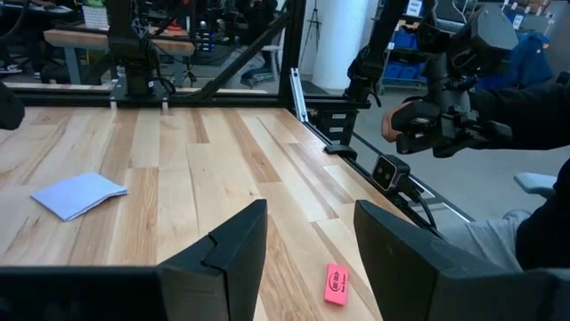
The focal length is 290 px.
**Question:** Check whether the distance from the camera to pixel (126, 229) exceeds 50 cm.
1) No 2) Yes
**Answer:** 1

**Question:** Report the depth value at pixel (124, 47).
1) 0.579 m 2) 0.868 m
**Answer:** 1

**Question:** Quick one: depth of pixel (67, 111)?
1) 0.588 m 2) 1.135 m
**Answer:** 1

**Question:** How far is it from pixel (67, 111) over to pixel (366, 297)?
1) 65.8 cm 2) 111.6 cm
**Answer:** 1

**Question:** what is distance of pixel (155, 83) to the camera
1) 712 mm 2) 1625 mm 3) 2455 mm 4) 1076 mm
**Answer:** 1

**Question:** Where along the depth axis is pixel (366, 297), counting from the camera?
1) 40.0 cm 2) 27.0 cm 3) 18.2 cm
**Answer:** 2

